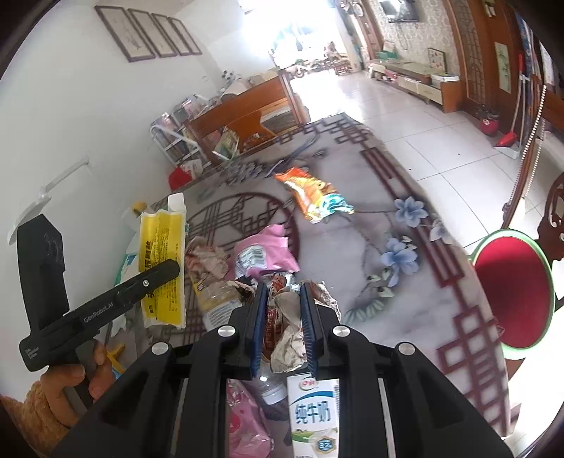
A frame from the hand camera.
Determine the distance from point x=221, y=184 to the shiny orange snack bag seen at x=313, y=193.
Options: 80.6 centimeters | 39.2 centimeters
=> 39.2 centimeters
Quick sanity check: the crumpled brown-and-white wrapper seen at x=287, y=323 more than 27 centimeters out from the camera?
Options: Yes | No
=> No
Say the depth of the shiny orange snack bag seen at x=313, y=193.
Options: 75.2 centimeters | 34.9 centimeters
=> 34.9 centimeters
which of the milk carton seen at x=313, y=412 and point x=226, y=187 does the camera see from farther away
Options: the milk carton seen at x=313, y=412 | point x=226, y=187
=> point x=226, y=187
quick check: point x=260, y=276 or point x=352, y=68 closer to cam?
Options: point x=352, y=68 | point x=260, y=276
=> point x=260, y=276
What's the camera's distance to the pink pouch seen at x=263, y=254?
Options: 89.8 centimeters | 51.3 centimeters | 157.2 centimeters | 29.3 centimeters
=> 29.3 centimeters
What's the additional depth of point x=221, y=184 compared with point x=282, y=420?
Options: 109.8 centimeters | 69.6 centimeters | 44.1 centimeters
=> 44.1 centimeters
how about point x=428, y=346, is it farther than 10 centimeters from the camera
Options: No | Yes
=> Yes
